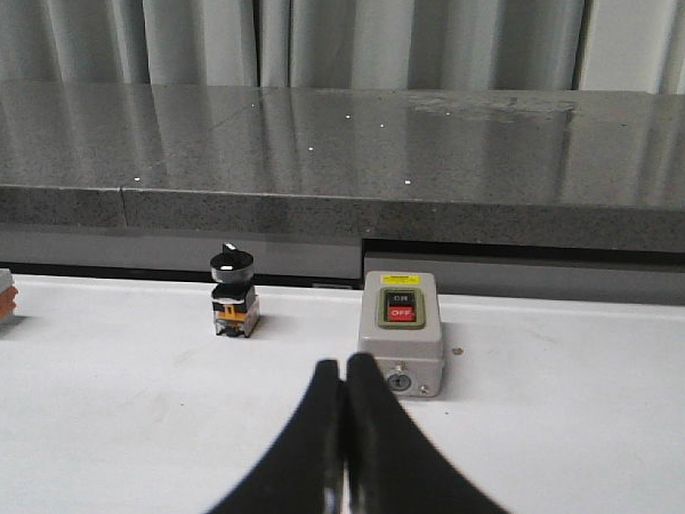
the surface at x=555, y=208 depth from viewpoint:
47.5cm
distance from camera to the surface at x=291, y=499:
6.7cm
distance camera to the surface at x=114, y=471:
34.1cm
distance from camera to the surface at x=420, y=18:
102.5cm
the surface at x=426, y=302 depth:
41.7cm
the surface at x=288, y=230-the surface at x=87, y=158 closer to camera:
the surface at x=288, y=230
